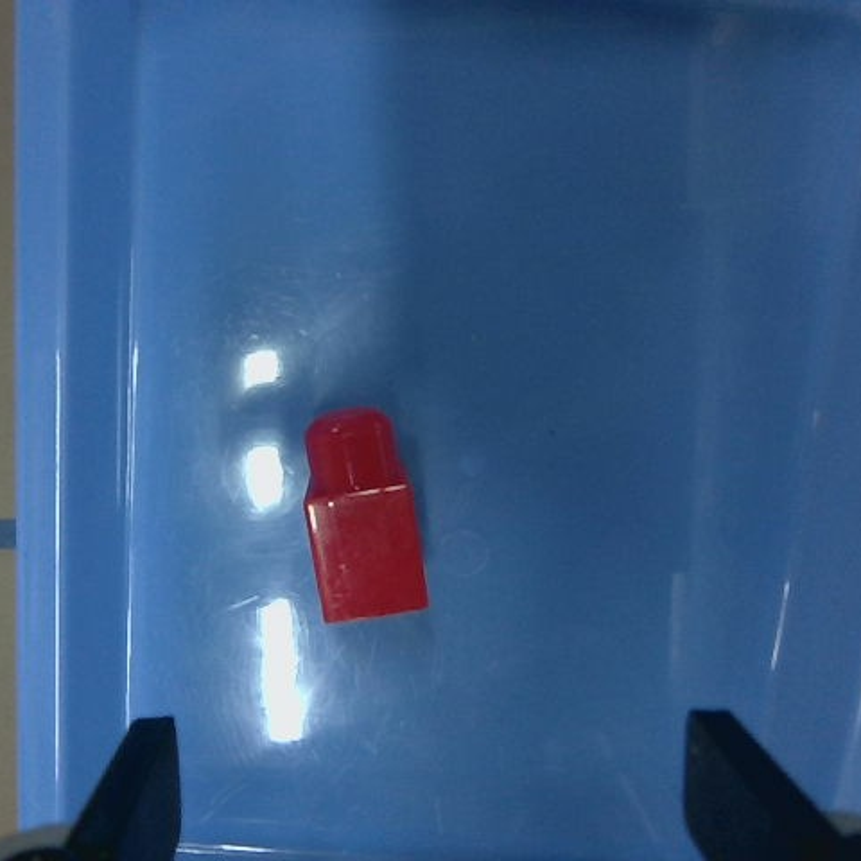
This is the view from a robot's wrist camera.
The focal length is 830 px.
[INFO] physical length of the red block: 59 millimetres
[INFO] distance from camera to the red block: 231 millimetres
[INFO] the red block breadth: 30 millimetres
